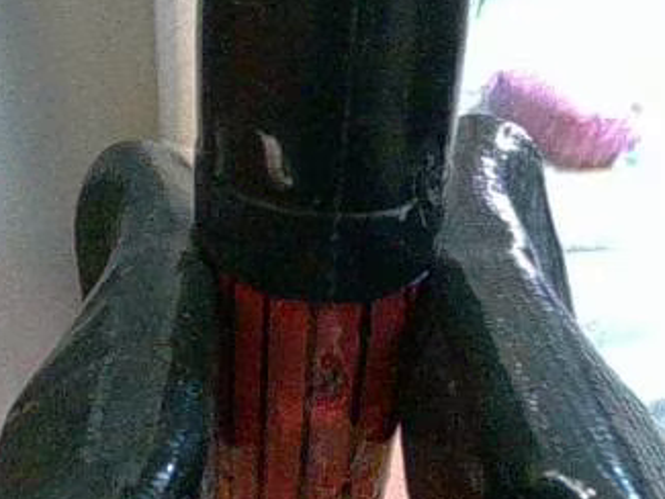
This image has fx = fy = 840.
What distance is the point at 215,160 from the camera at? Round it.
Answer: ~7 centimeters
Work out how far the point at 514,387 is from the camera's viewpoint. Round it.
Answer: ~6 centimeters
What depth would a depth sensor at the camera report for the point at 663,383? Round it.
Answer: ~123 centimeters
